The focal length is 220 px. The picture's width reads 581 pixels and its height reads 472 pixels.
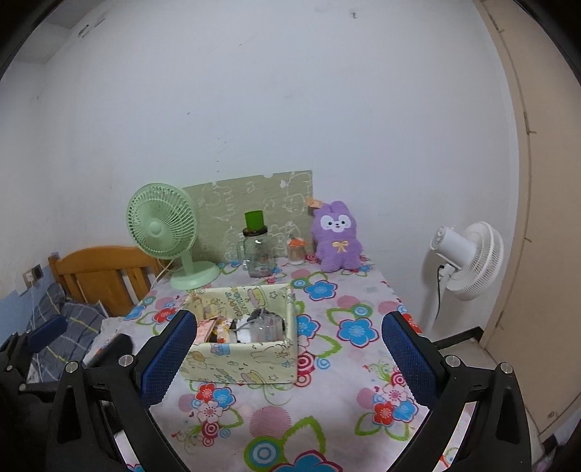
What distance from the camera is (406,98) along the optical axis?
575mm

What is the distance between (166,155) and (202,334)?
62.9 cm

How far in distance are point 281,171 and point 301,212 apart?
15.2cm

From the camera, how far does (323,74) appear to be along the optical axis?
21.98 inches

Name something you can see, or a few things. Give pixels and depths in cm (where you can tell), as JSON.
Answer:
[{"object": "green board", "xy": [254, 207]}, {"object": "pale yellow fabric basket", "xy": [240, 365], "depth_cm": 28.0}, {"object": "white floor fan", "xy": [468, 260], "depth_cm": 56.9}, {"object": "green desk fan", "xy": [167, 236], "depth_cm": 51.6}, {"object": "clear plastic bag", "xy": [267, 329]}, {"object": "pink tissue pack", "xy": [204, 329], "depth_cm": 35.1}]

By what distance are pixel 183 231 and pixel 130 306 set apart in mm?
657

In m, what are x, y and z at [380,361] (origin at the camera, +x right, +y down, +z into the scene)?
(0.153, 0.187, 0.317)

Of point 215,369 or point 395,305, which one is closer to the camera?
point 215,369

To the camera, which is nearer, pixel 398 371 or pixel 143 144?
pixel 398 371

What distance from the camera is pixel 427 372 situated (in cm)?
6.2

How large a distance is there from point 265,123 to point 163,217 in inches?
16.40

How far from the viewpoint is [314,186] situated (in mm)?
698

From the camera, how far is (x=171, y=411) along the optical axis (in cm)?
24.4

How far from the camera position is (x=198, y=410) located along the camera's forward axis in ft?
0.829

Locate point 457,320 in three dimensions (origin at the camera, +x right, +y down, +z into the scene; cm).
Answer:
(93.3, 39.7, 93.3)

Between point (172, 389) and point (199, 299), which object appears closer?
point (172, 389)

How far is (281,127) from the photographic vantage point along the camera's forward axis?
24.78 inches

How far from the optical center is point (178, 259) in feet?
2.528
